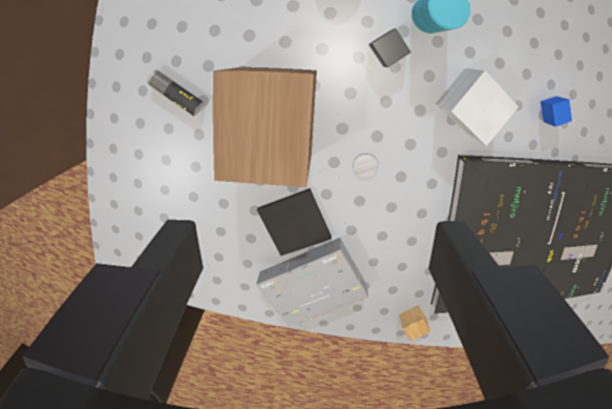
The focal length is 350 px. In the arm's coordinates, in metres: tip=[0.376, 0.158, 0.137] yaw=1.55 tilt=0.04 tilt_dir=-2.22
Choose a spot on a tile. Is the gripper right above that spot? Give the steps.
Tile: pixel (294, 222)
Going straight down, the gripper lands at: (322, 138)
Error right in the image ≈ -0.023 m
Error up in the image ≈ -0.071 m
Image right, in the arm's axes = (cos(yaw), sin(yaw)) = (cos(1.55), sin(1.55)) = (0.021, 1.000)
Image up, in the arm's axes = (-sin(yaw), cos(yaw)) = (-1.000, 0.021)
Move = error right × image right + error up × image up = -0.023 × (0.021, 1.000) + (-0.071) × (-1.000, 0.021) = (0.071, -0.024) m
New position = tip + move = (0.376, 0.158) + (0.071, -0.024) = (0.447, 0.134) m
Length of the move = √(0.071² + (-0.024)²) = 0.075 m
Lined up (within 0.02 m)? 0.075 ≥ 0.02, so no
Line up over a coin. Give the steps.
Coin: pixel (365, 165)
Going straight down, the gripper lands at: (322, 138)
Error right in the image ≈ 0.036 m
Error up in the image ≈ -0.021 m
Image right, in the arm's axes = (cos(yaw), sin(yaw)) = (cos(1.55), sin(1.55)) = (0.021, 1.000)
Image up, in the arm's axes = (-sin(yaw), cos(yaw)) = (-1.000, 0.021)
Move = error right × image right + error up × image up = 0.036 × (0.021, 1.000) + (-0.021) × (-1.000, 0.021) = (0.022, 0.036) m
New position = tip + move = (0.376, 0.158) + (0.022, 0.036) = (0.398, 0.194) m
Length of the move = √(0.022² + 0.036²) = 0.042 m
Lined up already (within 0.02 m)? 0.042 ≥ 0.02, so no
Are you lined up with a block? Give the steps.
Block: pixel (264, 125)
Going straight down, the gripper lands at: (322, 138)
Error right in the image ≈ -0.034 m
Error up in the image ≈ 0.024 m
Image right, in the arm's axes = (cos(yaw), sin(yaw)) = (cos(1.55), sin(1.55)) = (0.021, 1.000)
Image up, in the arm's axes = (-sin(yaw), cos(yaw)) = (-1.000, 0.021)
Move = error right × image right + error up × image up = -0.034 × (0.021, 1.000) + 0.024 × (-1.000, 0.021) = (-0.025, -0.033) m
New position = tip + move = (0.376, 0.158) + (-0.025, -0.033) = (0.351, 0.125) m
Length of the move = √((-0.025)² + (-0.033)²) = 0.041 m
Lined up (within 0.02 m)? 0.041 ≥ 0.02, so no
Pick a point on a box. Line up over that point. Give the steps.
Box: pixel (313, 283)
Going straight down, the gripper lands at: (322, 138)
Error right in the image ≈ -0.005 m
Error up in the image ≈ -0.124 m
Image right, in the arm's axes = (cos(yaw), sin(yaw)) = (cos(1.55), sin(1.55)) = (0.021, 1.000)
Image up, in the arm's axes = (-sin(yaw), cos(yaw)) = (-1.000, 0.021)
Move = error right × image right + error up × image up = -0.005 × (0.021, 1.000) + (-0.124) × (-1.000, 0.021) = (0.124, -0.008) m
New position = tip + move = (0.376, 0.158) + (0.124, -0.008) = (0.500, 0.150) m
Length of the move = √(0.124² + (-0.008)²) = 0.124 m
Lined up already (within 0.02 m)? 0.124 ≥ 0.02, so no
